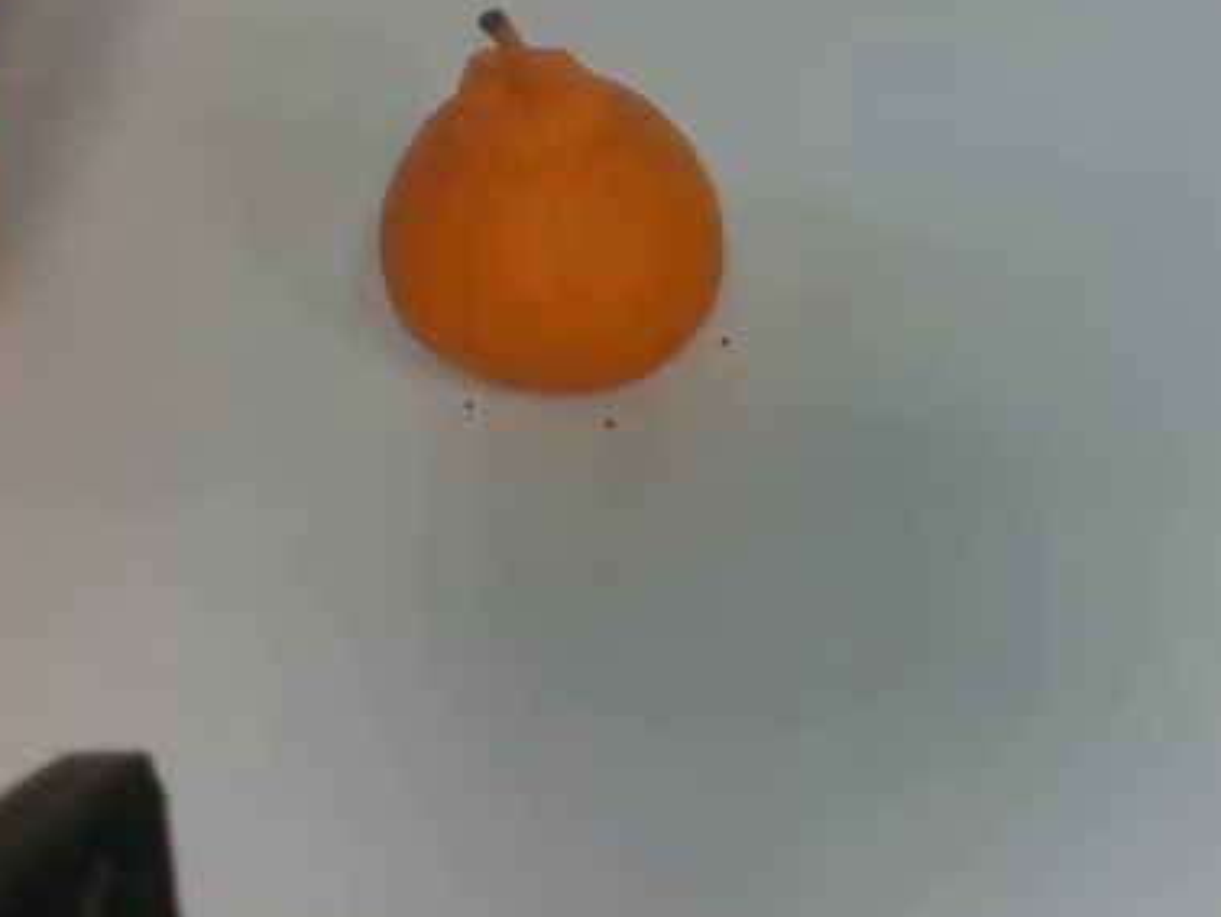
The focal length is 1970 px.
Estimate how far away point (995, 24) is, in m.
0.58
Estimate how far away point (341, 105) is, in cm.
55.2
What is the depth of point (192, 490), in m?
0.47
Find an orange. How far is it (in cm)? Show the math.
Position in the image: (552, 231)
Edges: (477, 376), (637, 91)
Size in the image = √((637 − 477)² + (376 − 91)²) = 327 px
Real size ≈ 7.6 cm
Distance from the camera = focal length × real size ÷ size in the image = 1970 × 7.6 ÷ 327 = 45.8 cm
